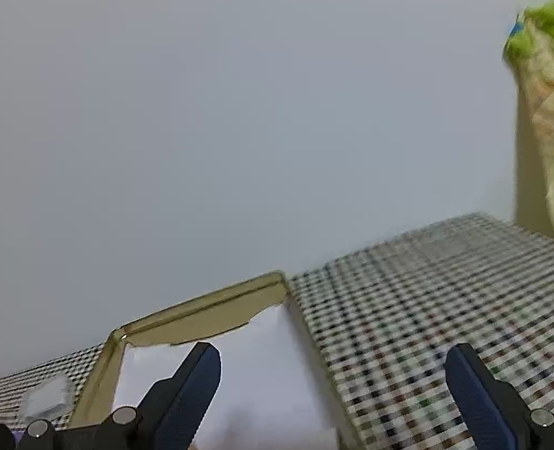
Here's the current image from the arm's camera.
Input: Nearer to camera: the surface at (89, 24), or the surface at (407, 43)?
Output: the surface at (89, 24)
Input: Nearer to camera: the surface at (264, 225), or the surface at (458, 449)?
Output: the surface at (458, 449)
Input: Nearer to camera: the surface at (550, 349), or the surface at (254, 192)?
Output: the surface at (550, 349)
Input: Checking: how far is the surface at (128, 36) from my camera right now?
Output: 0.288 metres
